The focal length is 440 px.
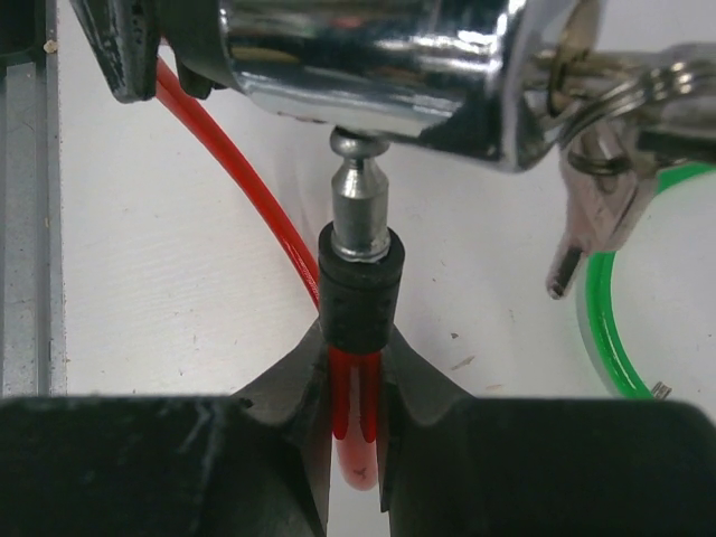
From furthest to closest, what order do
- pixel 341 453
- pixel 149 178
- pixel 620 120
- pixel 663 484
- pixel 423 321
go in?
pixel 149 178 > pixel 423 321 > pixel 341 453 > pixel 620 120 > pixel 663 484

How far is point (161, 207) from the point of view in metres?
0.28

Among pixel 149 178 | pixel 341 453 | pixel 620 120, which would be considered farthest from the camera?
pixel 149 178

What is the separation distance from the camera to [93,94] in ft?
1.01

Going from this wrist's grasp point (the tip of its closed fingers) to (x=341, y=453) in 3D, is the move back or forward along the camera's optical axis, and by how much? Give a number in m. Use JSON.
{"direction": "back", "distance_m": 0.027}

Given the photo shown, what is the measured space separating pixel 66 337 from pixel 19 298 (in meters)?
0.05

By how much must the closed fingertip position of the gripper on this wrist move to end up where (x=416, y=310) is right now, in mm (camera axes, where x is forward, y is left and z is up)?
(111, -36, -6)

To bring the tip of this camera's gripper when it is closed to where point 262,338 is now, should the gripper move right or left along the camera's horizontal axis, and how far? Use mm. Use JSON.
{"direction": "left", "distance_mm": 57}

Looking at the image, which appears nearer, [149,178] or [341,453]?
[341,453]

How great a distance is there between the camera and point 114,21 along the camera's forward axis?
7.6cm

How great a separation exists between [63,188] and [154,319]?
11.7 centimetres

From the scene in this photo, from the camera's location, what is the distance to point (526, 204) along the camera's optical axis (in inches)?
10.85

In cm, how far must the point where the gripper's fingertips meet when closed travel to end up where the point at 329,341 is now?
5.2

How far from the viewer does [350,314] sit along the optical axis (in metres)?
0.09

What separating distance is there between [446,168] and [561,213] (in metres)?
0.08

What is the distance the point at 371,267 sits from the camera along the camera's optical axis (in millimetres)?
81

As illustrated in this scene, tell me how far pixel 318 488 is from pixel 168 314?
21.7 cm

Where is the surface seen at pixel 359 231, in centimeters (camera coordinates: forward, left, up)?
(7.7, 0.0, 0.7)

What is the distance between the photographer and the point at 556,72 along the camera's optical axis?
0.05 metres

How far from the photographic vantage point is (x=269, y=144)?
294mm

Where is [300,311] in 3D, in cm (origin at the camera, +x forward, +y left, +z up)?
(26.3, 3.6, -2.4)

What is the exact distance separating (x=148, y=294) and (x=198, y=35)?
238 mm

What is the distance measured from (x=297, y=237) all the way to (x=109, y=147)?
15.6cm

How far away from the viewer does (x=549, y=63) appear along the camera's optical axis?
0.05 metres

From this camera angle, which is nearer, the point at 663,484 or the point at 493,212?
the point at 663,484

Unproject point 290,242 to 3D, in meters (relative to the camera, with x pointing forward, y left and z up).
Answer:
(0.258, 0.041, 0.017)

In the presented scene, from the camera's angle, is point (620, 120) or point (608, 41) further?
point (608, 41)
